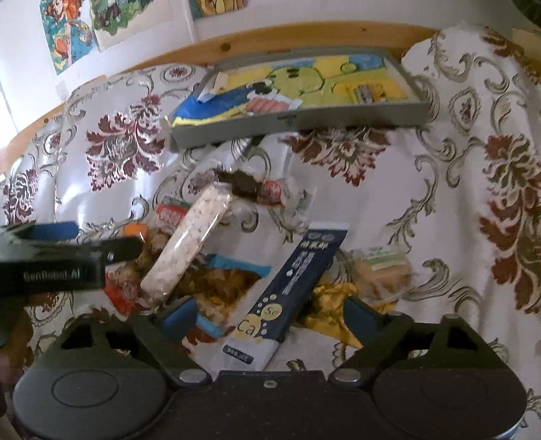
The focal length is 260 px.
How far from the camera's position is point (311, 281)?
0.677 feet

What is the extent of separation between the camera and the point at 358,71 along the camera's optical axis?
0.42 meters

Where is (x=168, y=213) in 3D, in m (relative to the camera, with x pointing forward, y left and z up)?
(0.307, 0.125, 0.010)

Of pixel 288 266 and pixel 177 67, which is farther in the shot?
pixel 177 67

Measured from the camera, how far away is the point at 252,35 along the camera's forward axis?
0.45 meters

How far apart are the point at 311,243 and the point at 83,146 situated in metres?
0.39

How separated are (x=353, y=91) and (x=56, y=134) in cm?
54.8

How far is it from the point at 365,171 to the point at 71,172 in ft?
1.36

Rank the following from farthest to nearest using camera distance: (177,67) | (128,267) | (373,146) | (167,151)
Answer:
1. (177,67)
2. (167,151)
3. (373,146)
4. (128,267)

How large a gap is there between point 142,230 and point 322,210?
21.0 cm

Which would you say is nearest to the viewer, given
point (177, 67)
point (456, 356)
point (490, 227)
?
point (456, 356)

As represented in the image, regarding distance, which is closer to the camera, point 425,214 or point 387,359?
point 387,359

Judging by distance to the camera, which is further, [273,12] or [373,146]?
[273,12]

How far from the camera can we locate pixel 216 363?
0.17 m

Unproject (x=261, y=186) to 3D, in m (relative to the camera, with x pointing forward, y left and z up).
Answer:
(0.289, 0.010, 0.037)

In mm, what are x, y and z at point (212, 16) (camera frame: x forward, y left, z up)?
(468, 133, 477)

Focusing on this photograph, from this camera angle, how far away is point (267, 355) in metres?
0.16

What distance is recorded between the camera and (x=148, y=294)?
0.749ft

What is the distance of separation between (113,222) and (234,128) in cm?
20.6

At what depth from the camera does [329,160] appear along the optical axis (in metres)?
0.29

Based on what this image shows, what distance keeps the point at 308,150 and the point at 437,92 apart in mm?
219

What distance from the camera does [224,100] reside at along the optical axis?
0.44 m

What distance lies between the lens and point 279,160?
0.31 m
